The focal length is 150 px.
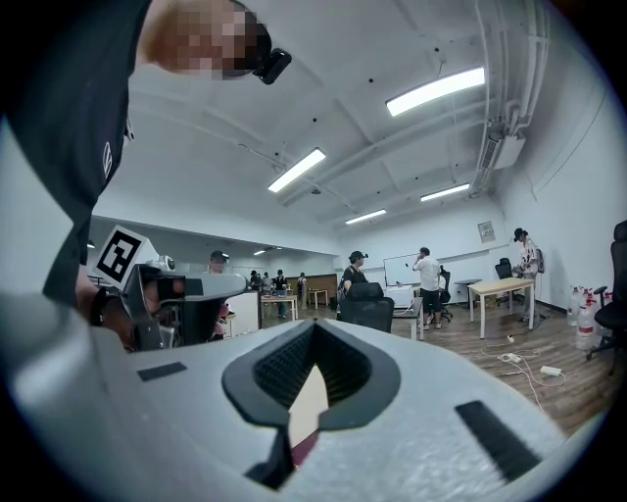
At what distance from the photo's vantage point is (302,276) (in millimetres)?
6558

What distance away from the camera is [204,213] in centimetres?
264.1

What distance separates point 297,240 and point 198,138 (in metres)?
3.58

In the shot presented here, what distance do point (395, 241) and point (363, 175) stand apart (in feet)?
8.38

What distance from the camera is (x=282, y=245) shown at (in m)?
4.07

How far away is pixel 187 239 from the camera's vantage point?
4551 millimetres

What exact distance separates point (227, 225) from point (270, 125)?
2216mm

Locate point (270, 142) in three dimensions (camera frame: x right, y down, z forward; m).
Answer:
(-0.874, -2.005, 2.443)

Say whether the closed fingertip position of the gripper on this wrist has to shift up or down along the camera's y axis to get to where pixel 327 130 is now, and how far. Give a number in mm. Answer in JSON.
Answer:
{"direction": "up", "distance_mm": 2147}

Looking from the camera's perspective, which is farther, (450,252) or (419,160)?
(450,252)

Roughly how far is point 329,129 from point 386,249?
13.293 ft

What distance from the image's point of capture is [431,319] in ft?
8.37

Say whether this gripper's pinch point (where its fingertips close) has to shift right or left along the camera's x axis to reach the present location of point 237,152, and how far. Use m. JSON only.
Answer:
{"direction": "left", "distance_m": 1.611}

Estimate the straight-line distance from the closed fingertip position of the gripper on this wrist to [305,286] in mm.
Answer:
6296

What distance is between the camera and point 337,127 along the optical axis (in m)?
2.20

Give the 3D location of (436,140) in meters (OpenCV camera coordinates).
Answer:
(2.381, -2.083, 2.034)

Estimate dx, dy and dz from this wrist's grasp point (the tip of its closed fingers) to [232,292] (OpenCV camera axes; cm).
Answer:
(-8.9, 0.1, 4.6)

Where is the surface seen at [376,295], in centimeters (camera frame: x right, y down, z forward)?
(59.0, 48.3, 132.9)

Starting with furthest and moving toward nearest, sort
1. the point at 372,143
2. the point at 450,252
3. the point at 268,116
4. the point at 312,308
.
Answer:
the point at 312,308 → the point at 450,252 → the point at 372,143 → the point at 268,116

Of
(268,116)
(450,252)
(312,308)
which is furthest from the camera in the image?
(312,308)

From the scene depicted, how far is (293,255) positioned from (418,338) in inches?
225.93

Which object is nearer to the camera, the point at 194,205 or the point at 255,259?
the point at 194,205

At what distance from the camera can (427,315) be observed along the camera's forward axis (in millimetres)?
2526

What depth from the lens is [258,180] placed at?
344.9 cm

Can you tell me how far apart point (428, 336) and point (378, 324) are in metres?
1.90

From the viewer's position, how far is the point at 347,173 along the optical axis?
2.96m

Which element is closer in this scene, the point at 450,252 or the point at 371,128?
the point at 371,128
